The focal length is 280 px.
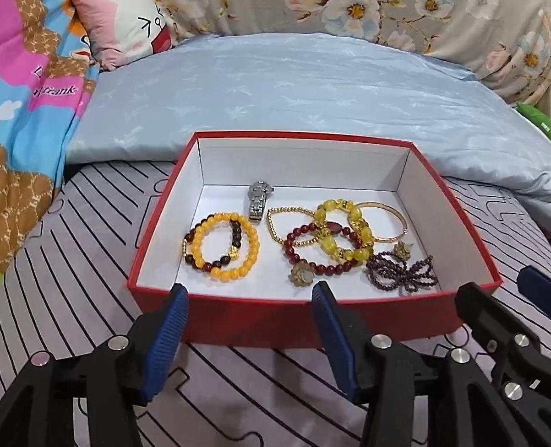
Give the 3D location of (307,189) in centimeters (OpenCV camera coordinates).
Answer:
(3.4, -3.6, 29.8)

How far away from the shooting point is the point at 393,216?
0.275 meters

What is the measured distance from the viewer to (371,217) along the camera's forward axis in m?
0.272

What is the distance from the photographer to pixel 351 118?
14.51 inches

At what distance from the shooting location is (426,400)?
0.143m

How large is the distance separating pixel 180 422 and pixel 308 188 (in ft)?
0.814

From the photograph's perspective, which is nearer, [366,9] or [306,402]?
[306,402]

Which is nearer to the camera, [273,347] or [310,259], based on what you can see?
[273,347]

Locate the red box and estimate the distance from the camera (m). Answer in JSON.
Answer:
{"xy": [294, 315], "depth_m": 0.136}

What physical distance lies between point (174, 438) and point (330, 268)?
16.6cm

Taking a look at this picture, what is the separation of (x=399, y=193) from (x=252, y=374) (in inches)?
9.70

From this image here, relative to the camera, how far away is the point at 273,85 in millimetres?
457

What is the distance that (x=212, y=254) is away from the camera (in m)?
0.226

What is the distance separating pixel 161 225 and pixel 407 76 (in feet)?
2.626

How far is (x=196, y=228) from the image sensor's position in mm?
232

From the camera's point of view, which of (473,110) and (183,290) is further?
(473,110)

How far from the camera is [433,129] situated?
1.242 ft

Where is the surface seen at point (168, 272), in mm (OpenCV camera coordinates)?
(-77, 36, 191)
